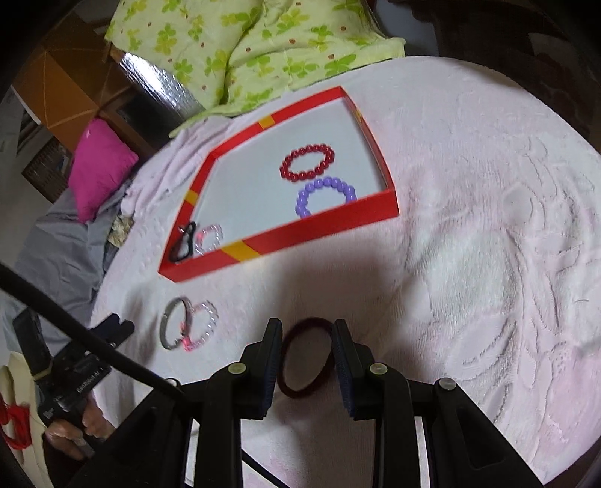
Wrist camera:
| estimated depth of point (429, 370) | 10.8 centimeters. |
| the red tray at (285, 234) distance to camera | 18.1 centimeters. |
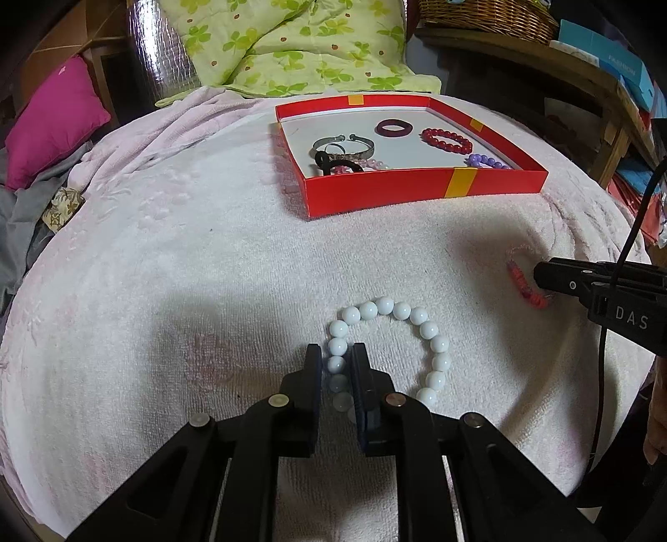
| estimated depth of the pale pink towel at (166, 259) | 16.9 centimeters. |
| point (208, 87) distance to camera | 36.5 centimeters. |
